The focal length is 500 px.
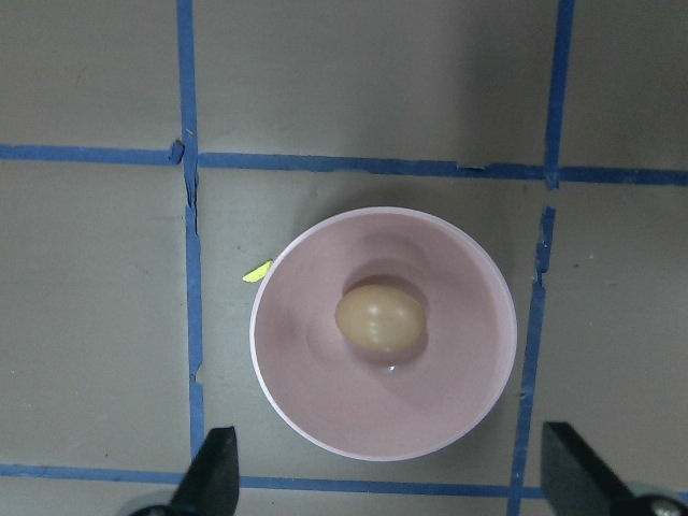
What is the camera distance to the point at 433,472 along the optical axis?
1.224 feet

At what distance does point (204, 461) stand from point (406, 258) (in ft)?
0.735

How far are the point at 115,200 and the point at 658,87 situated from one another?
14.15 inches

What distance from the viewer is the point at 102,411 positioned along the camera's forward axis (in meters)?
0.365

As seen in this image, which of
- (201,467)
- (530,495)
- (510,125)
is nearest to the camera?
(201,467)

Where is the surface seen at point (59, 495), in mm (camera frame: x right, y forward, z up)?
(-220, 379, -180)

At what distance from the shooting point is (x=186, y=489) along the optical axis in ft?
0.372

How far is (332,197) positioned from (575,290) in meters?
0.178

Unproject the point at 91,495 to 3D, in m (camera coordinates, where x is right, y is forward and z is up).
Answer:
(-0.195, 0.379, -0.179)

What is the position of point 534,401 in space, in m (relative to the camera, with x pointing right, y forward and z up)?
(0.136, 0.360, -0.102)

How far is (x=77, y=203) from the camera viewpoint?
13.13 inches

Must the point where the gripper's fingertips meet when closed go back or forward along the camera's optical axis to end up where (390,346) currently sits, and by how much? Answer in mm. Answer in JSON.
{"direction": "forward", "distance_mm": 148}

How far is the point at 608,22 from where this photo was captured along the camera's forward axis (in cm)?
30.8

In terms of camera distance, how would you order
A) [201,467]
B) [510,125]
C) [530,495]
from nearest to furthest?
1. [201,467]
2. [510,125]
3. [530,495]

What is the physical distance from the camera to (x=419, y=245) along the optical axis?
1.042 ft

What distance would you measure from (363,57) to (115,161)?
17.5cm

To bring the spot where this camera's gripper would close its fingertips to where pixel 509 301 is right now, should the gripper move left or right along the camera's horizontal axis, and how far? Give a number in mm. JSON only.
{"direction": "right", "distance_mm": 76}

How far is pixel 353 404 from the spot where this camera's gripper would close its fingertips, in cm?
16.7

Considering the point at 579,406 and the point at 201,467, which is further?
the point at 579,406

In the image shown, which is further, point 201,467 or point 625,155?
point 625,155

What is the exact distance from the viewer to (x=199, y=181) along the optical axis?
1.083 ft

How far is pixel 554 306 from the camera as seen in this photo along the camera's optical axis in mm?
345

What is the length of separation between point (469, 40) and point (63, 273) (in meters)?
0.310

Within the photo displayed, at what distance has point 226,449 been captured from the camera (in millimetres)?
133

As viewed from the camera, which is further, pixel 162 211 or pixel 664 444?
pixel 664 444

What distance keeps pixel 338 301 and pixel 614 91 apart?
0.223 m

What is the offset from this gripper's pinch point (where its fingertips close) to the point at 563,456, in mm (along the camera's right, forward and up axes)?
(44, -30, 6)
